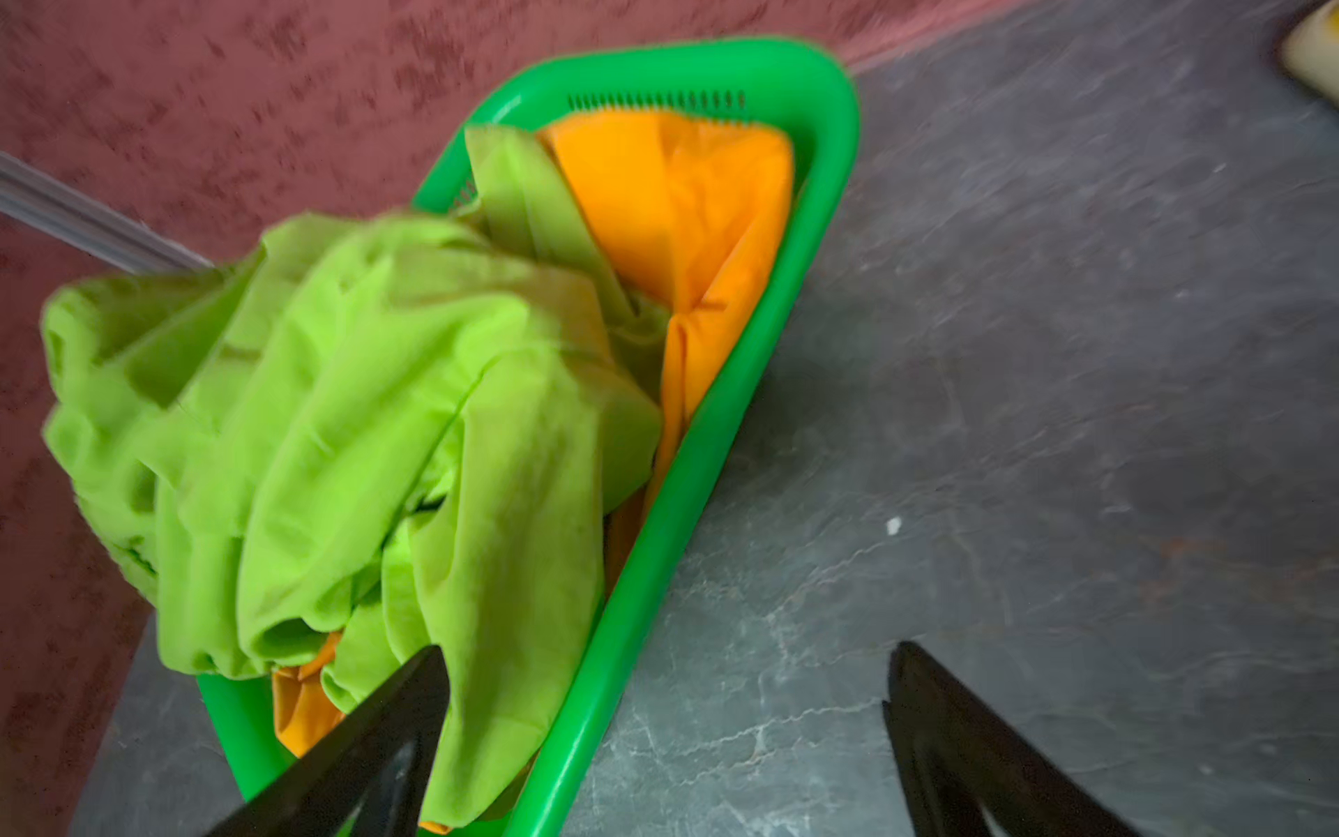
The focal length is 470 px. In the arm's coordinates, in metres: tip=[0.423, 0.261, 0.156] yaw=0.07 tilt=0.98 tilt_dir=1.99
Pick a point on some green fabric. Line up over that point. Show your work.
Green fabric: pixel (356, 428)
Going straight down, the gripper lands at: (803, 654)
Offset right in the picture ≈ -0.097 m
Offset up in the picture ≈ 0.063 m
Picture right, in the arm's axes = (cos(yaw), sin(yaw)) = (cos(0.07), sin(0.07)) = (0.998, 0.070)
Picture up, in the arm's axes = (-sin(yaw), cos(yaw)) = (-0.070, 0.998)
Move = offset right × picture right + offset up × picture up = -0.097 × (0.998, 0.070) + 0.063 × (-0.070, 0.998) = (-0.101, 0.056) m
Target = tip + move = (0.423, 0.261) + (-0.101, 0.056) = (0.322, 0.317) m
Distance to move = √((-0.101)² + 0.056²) = 0.115 m
Lined up before the move (within 0.02 m)? 0.115 ≥ 0.02, so no
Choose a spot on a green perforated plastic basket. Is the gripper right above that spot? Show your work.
Green perforated plastic basket: pixel (774, 82)
Going straight down, the gripper lands at: (803, 654)
Offset right in the picture ≈ 0.036 m (measured in the arm's xy plane; from this camera angle, the point appears left of the landing spot)
Offset up in the picture ≈ 0.221 m
Picture right, in the arm's axes = (cos(yaw), sin(yaw)) = (cos(0.07), sin(0.07)) = (0.998, 0.070)
Picture up, in the arm's axes = (-sin(yaw), cos(yaw)) = (-0.070, 0.998)
Move = offset right × picture right + offset up × picture up = 0.036 × (0.998, 0.070) + 0.221 × (-0.070, 0.998) = (0.020, 0.223) m
Target = tip + move = (0.423, 0.261) + (0.020, 0.223) = (0.443, 0.484) m
Distance to move = √(0.020² + 0.223²) = 0.224 m
Lined up (within 0.02 m)? 0.224 ≥ 0.02, so no
